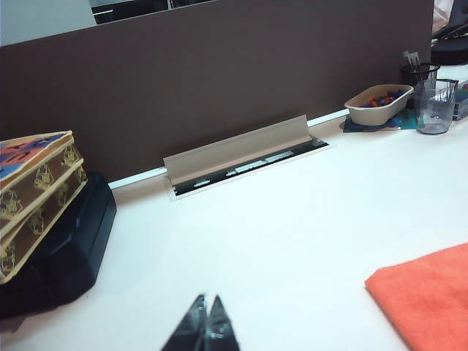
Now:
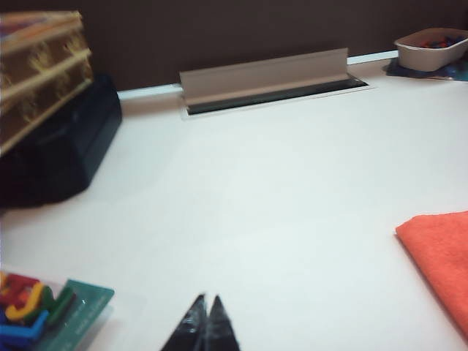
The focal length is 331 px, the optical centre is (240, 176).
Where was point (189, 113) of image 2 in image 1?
[176, 194]
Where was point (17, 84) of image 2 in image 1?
[28, 206]
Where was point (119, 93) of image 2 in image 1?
[110, 184]
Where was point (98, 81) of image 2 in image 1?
[92, 181]
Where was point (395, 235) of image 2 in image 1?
[365, 288]
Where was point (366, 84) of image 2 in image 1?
[327, 144]
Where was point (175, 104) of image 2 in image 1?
[162, 185]
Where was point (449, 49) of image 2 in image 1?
[391, 105]
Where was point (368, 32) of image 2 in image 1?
[321, 98]
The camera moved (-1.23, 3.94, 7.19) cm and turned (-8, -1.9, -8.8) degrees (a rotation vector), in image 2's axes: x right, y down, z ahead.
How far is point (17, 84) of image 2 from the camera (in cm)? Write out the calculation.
Match in image 1: (28, 206)
Lens distortion: small
Corrected for the turn = (28, 206) rotated by (8, 1.9, 8.8) degrees = (44, 128)
Disparity in y = 128 - 84 = 44 px
Pixels from centre = 128 - 176 = -48 px
Depth = (focal length * move down - pixels from centre * move ahead) / disparity = (331 * 3.94 - (-48) * 7.19) / 44 = (1304.14 - (-345.12)) / 44 = 1649.26 / 44 = 37.5 cm
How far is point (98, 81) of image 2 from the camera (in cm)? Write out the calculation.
Match in image 1: (92, 181)
Lens distortion: small
Corrected for the turn = (92, 181) rotated by (8, 1.9, 8.8) degrees = (108, 113)
Disparity in y = 113 - 81 = 32 px
Pixels from centre = 113 - 176 = -63 px
Depth = (focal length * move down - pixels from centre * move ahead) / disparity = (331 * 3.94 - (-63) * 7.19) / 32 = (1304.14 - (-452.97)) / 32 = 1757.11 / 32 = 54.9 cm
